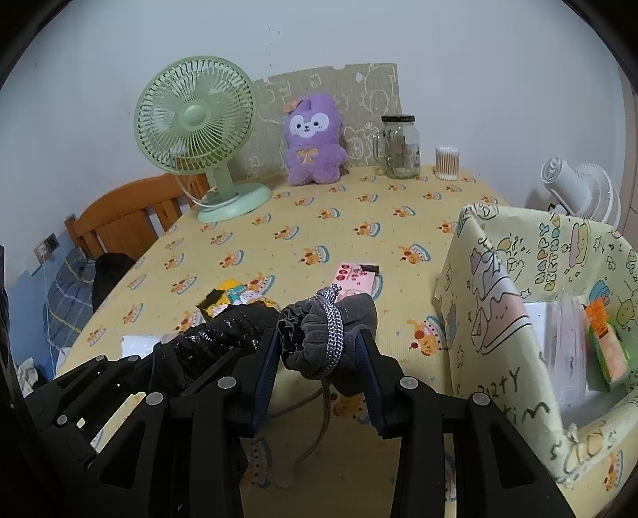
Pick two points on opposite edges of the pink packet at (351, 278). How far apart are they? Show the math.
Real size ~ 4.0 cm
Opposite edges: (335, 282), (374, 275)
Size in pixels = sqrt((374 - 335)**2 + (282 - 275)**2) = 40 px
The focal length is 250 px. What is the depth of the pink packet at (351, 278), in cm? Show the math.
Depth = focal length * real size / size in pixels = 250 * 4.0 / 40 = 25.0 cm
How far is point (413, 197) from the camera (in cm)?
39.5
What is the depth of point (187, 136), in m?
0.31
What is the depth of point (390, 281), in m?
0.24
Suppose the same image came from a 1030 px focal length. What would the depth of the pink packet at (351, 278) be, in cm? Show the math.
Depth = focal length * real size / size in pixels = 1030 * 4.0 / 40 = 103.0 cm
